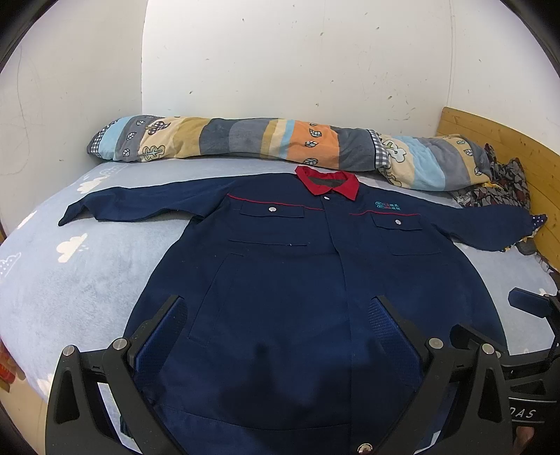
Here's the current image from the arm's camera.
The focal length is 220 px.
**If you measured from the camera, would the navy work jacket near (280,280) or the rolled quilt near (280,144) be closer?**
The navy work jacket

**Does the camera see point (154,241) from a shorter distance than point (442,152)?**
Yes

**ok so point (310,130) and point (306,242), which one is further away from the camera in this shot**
Point (310,130)

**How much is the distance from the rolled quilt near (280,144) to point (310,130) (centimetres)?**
12.6 centimeters

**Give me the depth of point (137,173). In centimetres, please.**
60.5 centimeters

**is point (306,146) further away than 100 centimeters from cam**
No

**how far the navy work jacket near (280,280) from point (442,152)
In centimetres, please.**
79.3 centimeters

